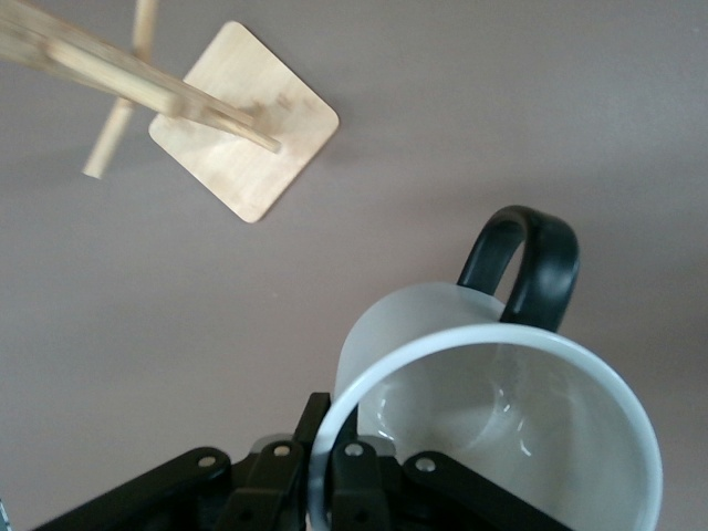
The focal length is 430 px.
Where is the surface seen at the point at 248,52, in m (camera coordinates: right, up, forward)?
(-0.118, 0.236, 0.461)

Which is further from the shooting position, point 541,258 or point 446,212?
point 446,212

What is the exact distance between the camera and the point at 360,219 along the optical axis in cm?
49.9

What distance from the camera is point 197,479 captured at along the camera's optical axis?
0.104 m

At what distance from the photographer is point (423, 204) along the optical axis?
19.35 inches

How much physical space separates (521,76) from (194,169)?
377mm

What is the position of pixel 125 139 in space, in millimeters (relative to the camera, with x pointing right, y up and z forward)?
(-271, 152, 497)

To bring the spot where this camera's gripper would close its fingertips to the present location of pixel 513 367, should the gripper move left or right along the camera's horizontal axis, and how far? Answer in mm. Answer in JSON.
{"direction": "right", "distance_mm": 72}

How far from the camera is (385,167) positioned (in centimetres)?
48.6

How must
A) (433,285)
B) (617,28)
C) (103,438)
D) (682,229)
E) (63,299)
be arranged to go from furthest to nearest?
(103,438) → (63,299) → (682,229) → (617,28) → (433,285)

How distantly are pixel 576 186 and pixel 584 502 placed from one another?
421mm

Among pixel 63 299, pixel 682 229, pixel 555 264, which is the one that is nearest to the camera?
pixel 555 264

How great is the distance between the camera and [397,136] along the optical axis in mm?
479

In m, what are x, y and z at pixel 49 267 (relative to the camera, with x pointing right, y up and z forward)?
(-0.386, 0.004, 0.532)

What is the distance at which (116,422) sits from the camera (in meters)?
0.569

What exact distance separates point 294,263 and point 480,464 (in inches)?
14.72

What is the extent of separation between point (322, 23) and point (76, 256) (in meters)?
0.403

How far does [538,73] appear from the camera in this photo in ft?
1.501

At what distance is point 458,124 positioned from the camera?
47.2 centimetres

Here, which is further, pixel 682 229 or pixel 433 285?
pixel 682 229

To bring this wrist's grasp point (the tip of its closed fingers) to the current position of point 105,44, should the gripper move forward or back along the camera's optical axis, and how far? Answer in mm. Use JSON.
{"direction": "forward", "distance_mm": 30}

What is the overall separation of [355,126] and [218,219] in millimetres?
194

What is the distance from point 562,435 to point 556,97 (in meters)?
0.424

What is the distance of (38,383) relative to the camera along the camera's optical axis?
1.850 ft

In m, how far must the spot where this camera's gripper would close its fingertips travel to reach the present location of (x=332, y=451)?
0.043

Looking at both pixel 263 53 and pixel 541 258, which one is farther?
pixel 263 53

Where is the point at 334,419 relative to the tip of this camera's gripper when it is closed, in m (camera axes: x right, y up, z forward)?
(0.004, 0.022, -0.048)
